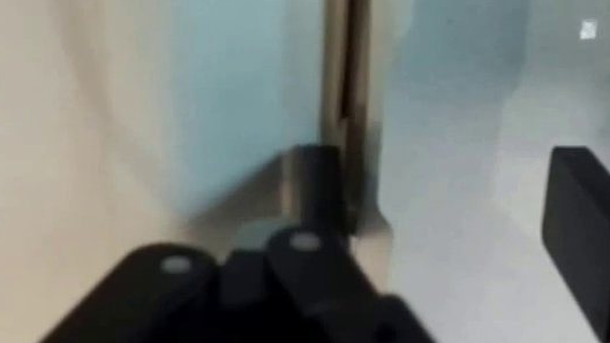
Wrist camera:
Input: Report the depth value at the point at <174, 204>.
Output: 15.4 cm
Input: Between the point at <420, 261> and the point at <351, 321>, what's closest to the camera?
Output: the point at <351, 321>
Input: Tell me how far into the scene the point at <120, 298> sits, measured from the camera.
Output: 11.1 cm
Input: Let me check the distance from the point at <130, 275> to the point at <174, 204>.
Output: 3.9 cm
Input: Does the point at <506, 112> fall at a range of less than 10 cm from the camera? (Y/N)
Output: N
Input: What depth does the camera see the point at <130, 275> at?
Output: 11.6 cm
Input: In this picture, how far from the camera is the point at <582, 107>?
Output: 18.9 cm
